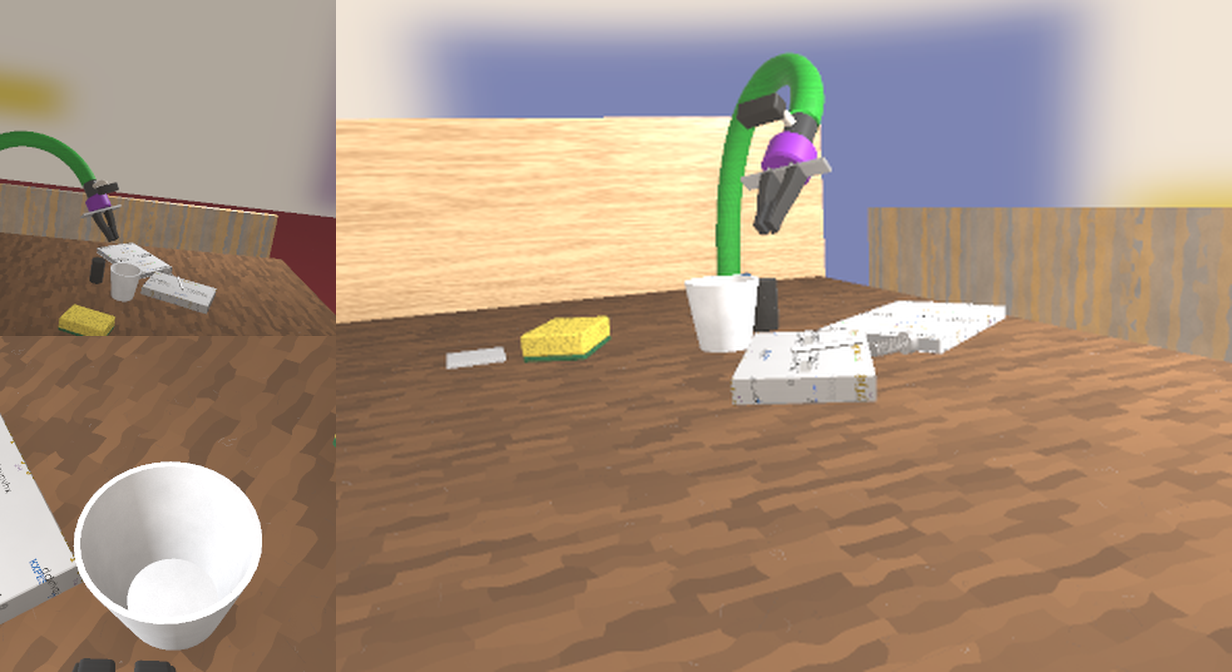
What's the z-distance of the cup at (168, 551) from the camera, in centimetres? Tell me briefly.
That's 28.3 cm.

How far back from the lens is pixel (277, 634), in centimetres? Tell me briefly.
Close to 26.3 cm.

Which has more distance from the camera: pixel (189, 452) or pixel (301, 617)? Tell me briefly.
It would be pixel (189, 452).

